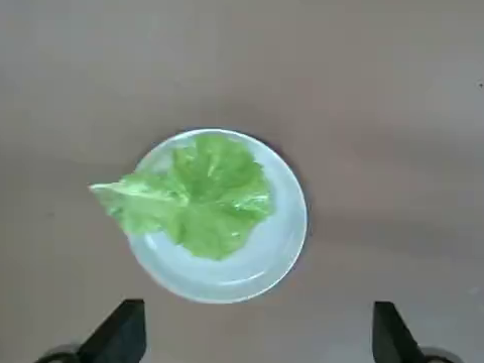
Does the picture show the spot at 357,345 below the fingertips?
Yes.

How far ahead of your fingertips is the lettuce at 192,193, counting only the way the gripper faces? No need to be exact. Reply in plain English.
The lettuce at 192,193: 24 cm.

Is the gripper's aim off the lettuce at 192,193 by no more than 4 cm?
no

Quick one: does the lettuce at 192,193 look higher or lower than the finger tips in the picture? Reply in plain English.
In the picture, the lettuce at 192,193 appears higher than the finger tips.

